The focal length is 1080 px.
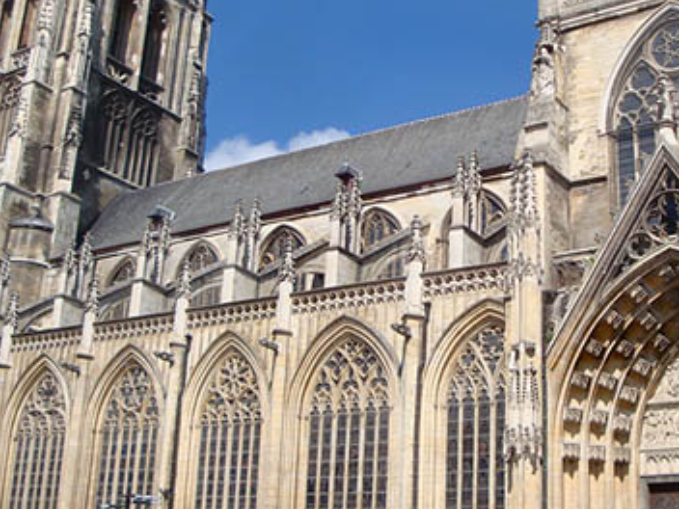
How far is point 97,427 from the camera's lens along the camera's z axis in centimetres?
2524

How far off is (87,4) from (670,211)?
28.1m

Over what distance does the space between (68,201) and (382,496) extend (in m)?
20.1

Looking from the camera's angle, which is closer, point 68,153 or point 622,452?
point 622,452

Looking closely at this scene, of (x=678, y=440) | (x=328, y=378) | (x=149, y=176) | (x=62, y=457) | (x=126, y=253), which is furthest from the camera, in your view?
(x=149, y=176)

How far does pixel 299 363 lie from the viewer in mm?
21664

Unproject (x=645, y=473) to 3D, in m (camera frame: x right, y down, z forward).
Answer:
(5.15, 3.70, 18.00)

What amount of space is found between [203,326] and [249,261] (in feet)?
7.37

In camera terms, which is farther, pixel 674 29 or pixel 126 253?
pixel 126 253

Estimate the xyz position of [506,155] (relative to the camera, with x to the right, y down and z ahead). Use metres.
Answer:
(3.99, -2.38, 25.54)

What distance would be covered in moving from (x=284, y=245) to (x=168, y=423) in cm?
751

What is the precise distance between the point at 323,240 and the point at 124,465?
6.84m

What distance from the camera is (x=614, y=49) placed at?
20394 mm

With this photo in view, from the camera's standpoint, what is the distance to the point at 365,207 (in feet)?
90.7

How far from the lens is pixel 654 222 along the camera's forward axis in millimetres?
17191

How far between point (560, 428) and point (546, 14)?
28.1 feet

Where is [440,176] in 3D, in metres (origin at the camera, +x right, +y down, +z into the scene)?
(2.50, -1.93, 26.52)

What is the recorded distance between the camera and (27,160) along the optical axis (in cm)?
3719

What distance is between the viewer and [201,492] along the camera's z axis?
74.9 ft

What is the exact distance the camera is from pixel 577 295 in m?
17.6

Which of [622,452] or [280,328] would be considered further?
[280,328]

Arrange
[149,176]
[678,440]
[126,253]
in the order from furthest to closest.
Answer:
[149,176]
[126,253]
[678,440]

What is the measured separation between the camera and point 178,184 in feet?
123
